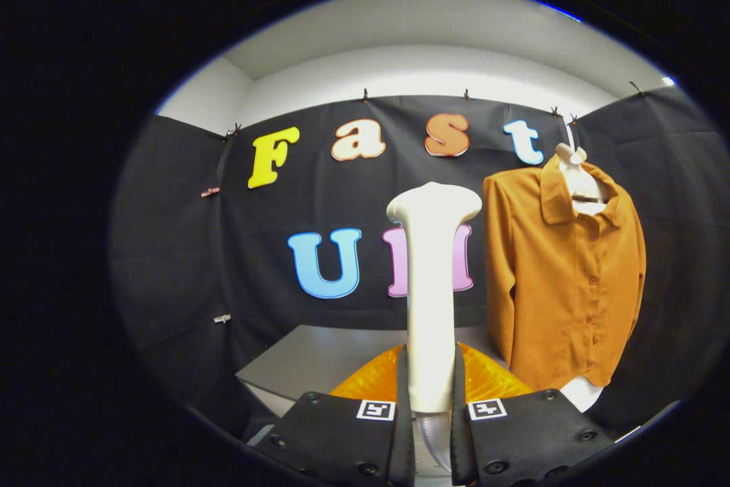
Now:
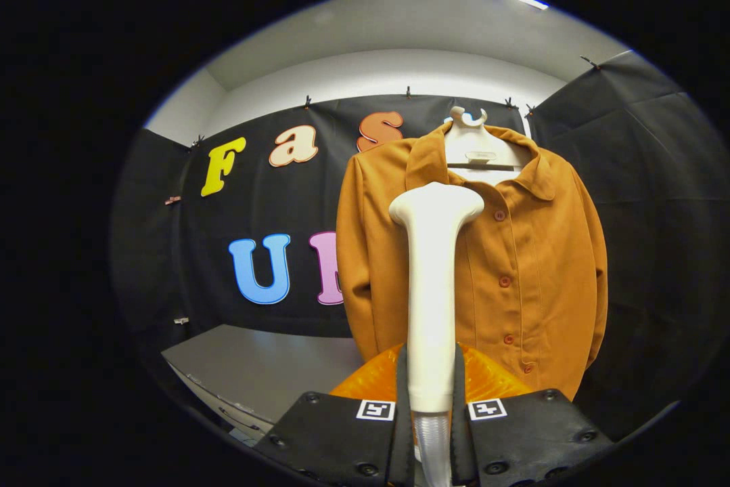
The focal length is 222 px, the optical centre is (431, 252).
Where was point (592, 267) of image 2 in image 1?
[637, 272]
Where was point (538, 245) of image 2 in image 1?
[611, 257]
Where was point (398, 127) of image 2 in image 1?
[464, 131]
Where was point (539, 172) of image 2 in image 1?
[617, 207]
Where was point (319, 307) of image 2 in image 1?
[388, 299]
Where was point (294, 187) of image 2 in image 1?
[363, 182]
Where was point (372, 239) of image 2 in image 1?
[521, 251]
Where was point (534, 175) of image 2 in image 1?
[614, 210]
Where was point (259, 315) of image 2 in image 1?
[321, 310]
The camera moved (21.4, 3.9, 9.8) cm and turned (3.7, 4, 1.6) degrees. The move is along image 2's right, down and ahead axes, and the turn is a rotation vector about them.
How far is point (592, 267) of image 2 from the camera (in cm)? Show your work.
In image 1: (637, 272)
Lens distortion: too large to triangulate
Estimated depth ~ 30.3 cm
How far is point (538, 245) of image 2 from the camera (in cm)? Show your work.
In image 1: (611, 257)
Lens distortion: too large to triangulate
Estimated depth ~ 29.7 cm
